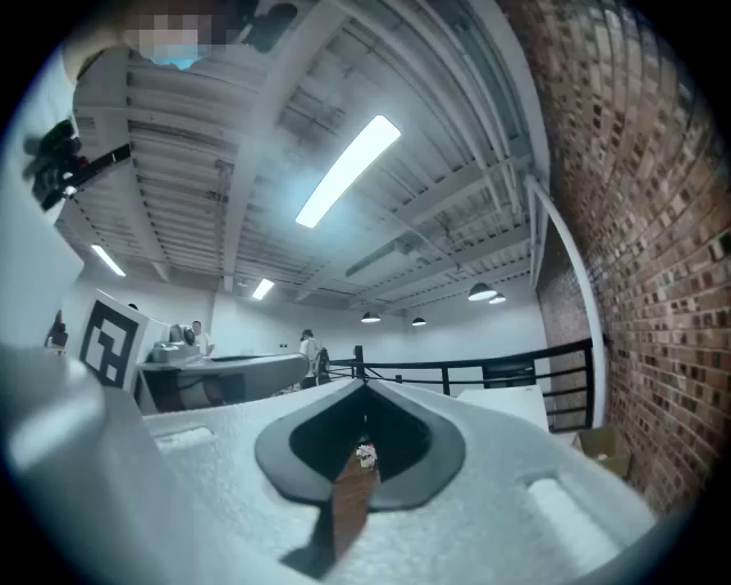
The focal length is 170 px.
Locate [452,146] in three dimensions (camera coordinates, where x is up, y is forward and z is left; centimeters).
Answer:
(151.8, 136.4, -90.5)

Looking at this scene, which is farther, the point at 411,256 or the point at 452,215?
the point at 411,256

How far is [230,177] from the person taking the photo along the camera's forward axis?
142.0 centimetres

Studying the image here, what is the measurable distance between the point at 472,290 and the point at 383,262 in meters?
1.671

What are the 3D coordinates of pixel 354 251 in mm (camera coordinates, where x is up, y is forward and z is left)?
(687, 2827, 179)

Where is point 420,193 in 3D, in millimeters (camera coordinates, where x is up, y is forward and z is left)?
(1281, 1993, -712)

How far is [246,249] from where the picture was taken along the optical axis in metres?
2.801

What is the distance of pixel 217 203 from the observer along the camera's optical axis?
1.671 meters

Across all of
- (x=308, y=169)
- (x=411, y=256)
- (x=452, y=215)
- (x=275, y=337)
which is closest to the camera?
(x=308, y=169)

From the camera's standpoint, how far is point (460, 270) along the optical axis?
3.004 meters

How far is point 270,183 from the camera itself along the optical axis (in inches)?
64.63

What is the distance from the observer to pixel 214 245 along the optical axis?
98.07 inches

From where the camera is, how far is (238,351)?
345.9 centimetres

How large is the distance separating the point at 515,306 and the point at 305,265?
21.445ft

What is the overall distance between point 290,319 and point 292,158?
3.983 m

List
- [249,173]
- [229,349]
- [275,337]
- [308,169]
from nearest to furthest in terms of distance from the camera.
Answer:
[249,173], [308,169], [229,349], [275,337]

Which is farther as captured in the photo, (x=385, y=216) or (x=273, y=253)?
(x=273, y=253)

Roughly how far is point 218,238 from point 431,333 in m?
7.376

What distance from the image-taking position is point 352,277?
353.0 centimetres

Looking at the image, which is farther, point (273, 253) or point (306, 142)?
point (273, 253)

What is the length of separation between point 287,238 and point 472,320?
634.2 cm

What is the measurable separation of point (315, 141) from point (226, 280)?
3.230m

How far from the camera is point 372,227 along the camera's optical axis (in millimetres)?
2564
